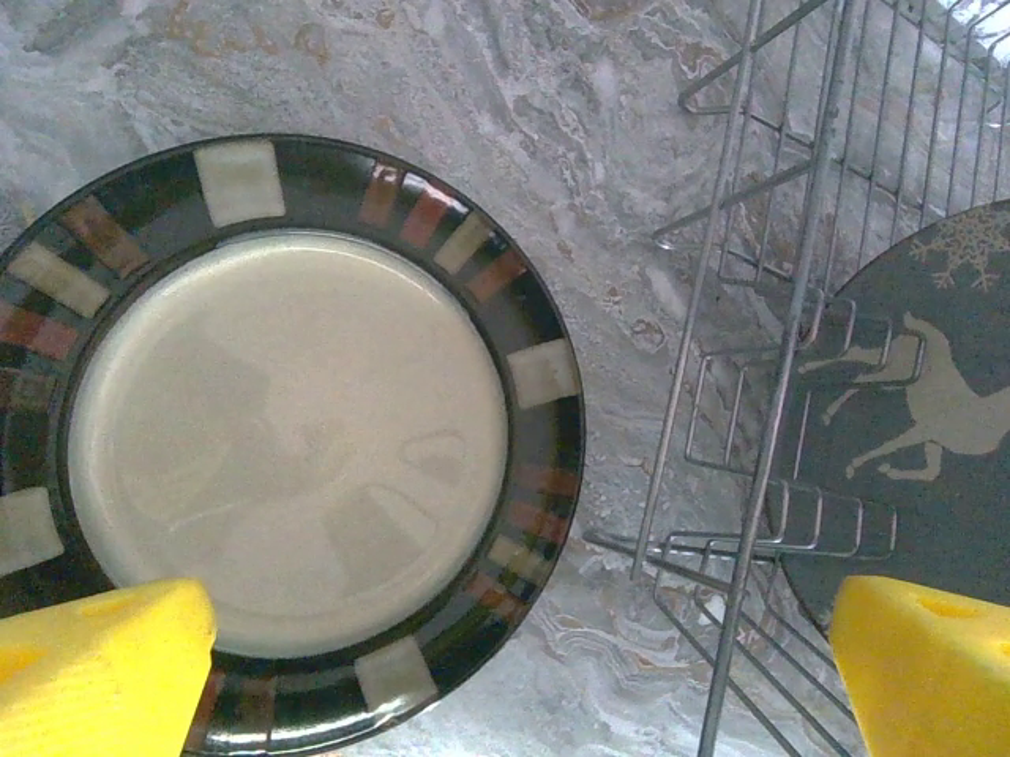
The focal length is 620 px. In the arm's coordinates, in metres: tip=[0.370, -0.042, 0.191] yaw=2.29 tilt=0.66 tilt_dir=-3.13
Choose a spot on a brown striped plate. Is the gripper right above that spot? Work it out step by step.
Brown striped plate: pixel (183, 204)
Where the gripper would land: (330, 483)
Error right in the picture ≈ -0.053 m
Error up in the picture ≈ 0.099 m
Picture right, in the arm's axes = (cos(yaw), sin(yaw)) = (cos(2.29), sin(2.29)) = (-0.659, 0.752)
Picture up, in the arm's axes = (-sin(yaw), cos(yaw)) = (-0.752, -0.659)
Move = error right × picture right + error up × picture up = -0.053 × (-0.659, 0.752) + 0.099 × (-0.752, -0.659) = (-0.040, -0.105) m
Goal = tip + move = (0.370, -0.042) + (-0.040, -0.105) = (0.330, -0.147) m
Distance to move = √((-0.040)² + (-0.105)²) = 0.112 m
Lined up (within 0.02 m)? 0.112 ≥ 0.02, so no
